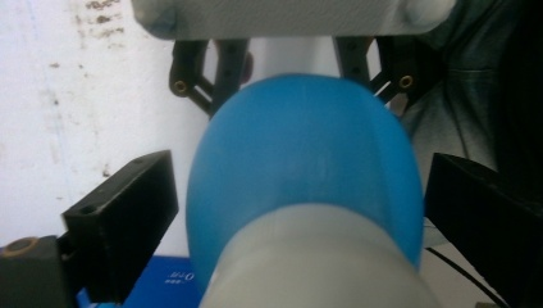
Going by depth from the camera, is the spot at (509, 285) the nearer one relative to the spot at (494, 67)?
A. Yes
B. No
A
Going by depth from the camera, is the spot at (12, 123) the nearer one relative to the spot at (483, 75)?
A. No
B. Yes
B
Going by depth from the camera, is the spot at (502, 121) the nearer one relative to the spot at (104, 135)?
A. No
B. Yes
A
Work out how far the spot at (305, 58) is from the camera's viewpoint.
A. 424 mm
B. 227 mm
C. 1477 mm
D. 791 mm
B
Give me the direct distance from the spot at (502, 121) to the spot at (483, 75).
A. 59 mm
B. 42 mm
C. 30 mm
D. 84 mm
A
